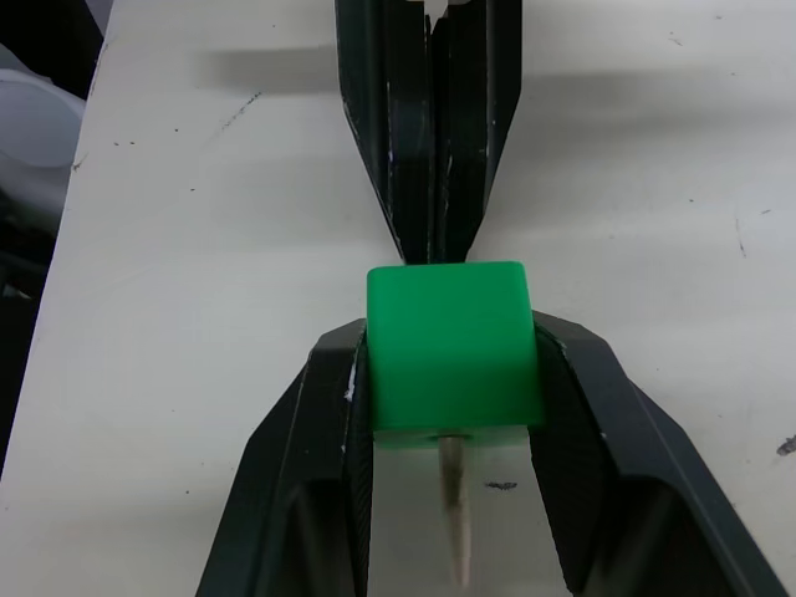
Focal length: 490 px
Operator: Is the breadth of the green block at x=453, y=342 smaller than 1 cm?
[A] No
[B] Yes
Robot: A
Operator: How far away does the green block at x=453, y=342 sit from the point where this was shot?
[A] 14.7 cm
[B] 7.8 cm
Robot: B
